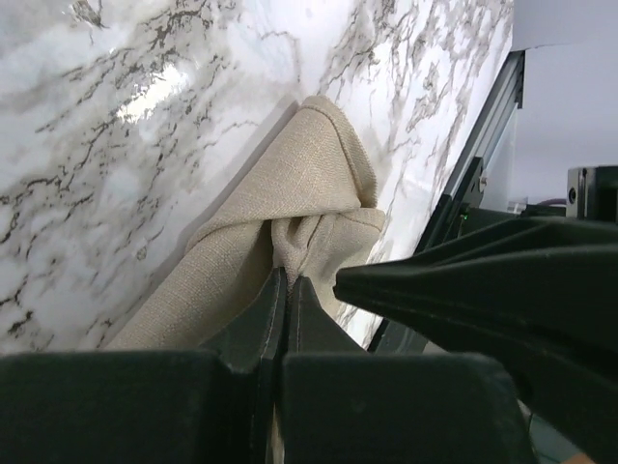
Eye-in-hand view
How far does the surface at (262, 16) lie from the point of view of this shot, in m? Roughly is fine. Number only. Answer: 0.15
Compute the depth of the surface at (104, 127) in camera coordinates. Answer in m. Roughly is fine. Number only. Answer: 0.11
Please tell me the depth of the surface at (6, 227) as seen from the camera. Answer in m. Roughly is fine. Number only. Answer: 0.09
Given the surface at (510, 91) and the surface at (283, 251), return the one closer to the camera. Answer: surface at (283, 251)
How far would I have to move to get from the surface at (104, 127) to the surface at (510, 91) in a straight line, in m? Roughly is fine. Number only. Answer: 0.59
